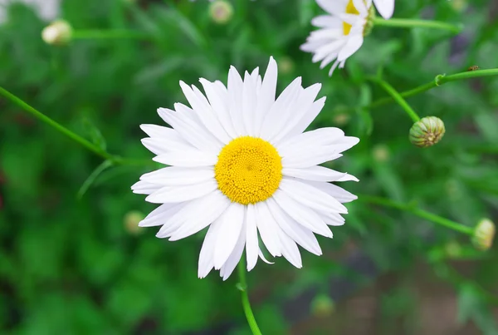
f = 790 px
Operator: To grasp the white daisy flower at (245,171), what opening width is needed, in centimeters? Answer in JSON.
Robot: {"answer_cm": 6.2}
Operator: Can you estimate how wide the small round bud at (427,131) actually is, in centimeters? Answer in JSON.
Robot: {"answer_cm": 1.0}
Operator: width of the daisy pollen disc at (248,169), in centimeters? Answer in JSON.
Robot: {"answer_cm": 1.9}
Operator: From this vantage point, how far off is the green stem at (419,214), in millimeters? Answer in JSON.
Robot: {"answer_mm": 251}
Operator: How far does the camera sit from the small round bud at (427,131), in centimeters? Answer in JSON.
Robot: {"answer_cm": 21.4}
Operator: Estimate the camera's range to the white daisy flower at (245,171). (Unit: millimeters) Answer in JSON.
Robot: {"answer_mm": 222}
